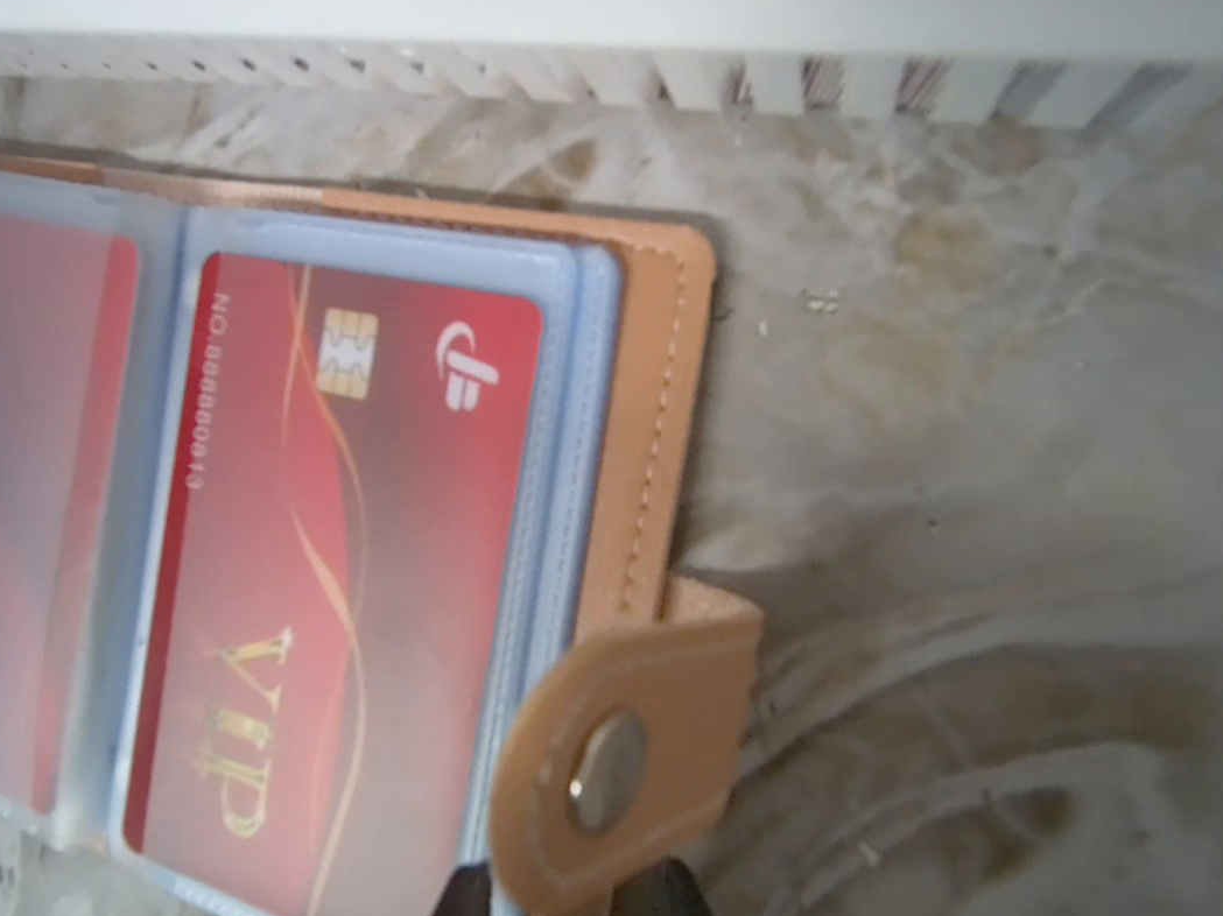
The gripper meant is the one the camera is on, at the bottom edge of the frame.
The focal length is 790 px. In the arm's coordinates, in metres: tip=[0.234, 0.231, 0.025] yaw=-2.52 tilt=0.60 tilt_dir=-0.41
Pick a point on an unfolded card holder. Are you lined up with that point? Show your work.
Unfolded card holder: at (666, 335)
Going straight down, the gripper lands at: (589, 887)
Error right in the picture ≈ 0.010 m
Error up in the picture ≈ 0.065 m
Picture right, in the arm's axes = (cos(yaw), sin(yaw)) = (cos(-2.52), sin(-2.52)) = (-0.813, -0.582)
Picture up, in the arm's axes = (-sin(yaw), cos(yaw)) = (0.582, -0.813)
Move = error right · picture right + error up · picture up = 0.010 · (-0.813, -0.582) + 0.065 · (0.582, -0.813) = (0.030, -0.059) m
Goal = tip + move = (0.234, 0.231) + (0.030, -0.059) = (0.264, 0.172) m
Length of the move = √(0.030² + (-0.059)²) = 0.066 m
Lined up (within 0.02 m)? 0.066 ≥ 0.02, so no
